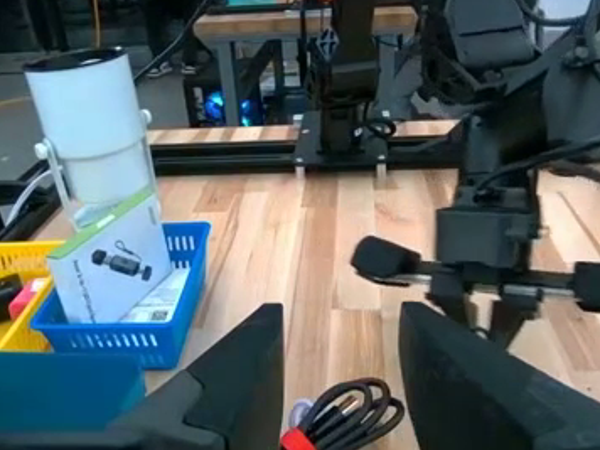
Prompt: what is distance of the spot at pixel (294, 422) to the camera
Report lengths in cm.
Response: 38.1 cm

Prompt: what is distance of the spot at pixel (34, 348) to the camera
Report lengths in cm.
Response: 42.7 cm

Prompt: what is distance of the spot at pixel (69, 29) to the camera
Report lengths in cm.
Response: 465.0 cm

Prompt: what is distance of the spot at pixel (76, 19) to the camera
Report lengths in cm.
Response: 460.8 cm

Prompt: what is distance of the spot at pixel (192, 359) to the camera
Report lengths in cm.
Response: 45.3 cm

